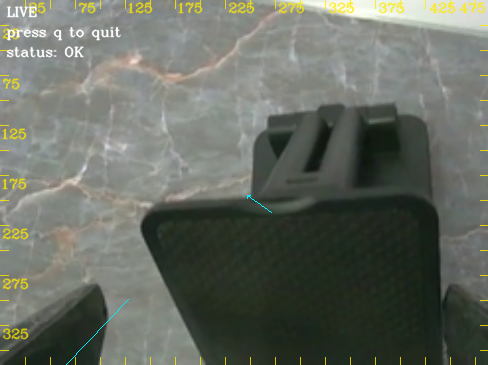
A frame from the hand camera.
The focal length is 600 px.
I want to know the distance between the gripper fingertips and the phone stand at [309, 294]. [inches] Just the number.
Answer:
0.4
